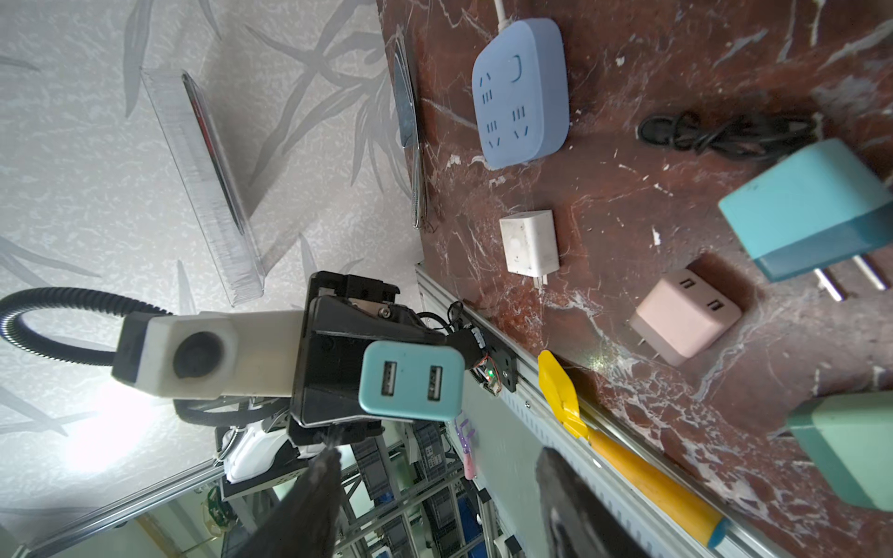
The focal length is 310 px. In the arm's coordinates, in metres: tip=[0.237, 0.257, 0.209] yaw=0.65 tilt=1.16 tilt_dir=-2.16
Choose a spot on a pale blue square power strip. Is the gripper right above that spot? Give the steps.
Pale blue square power strip: at (520, 93)
Going straight down, the gripper lands at: (776, 282)
Offset right in the image: about -0.201 m
Offset up in the image: about 0.028 m
Image right, in the arm's axes = (cos(yaw), sin(yaw)) = (cos(0.65), sin(0.65)) = (0.796, 0.605)
Image up, in the arm's axes = (-sin(yaw), cos(yaw)) = (-0.605, 0.796)
Move = offset right * image right + offset up * image up = -0.201 * (0.796, 0.605) + 0.028 * (-0.605, 0.796) = (-0.177, -0.099) m
New position = tip + move = (0.237, 0.257) + (-0.177, -0.099) = (0.060, 0.158) m
Distance to move = sqrt((-0.177)^2 + (-0.099)^2) = 0.203 m
Lined up (within 0.02 m)? 0.203 >= 0.02, so no
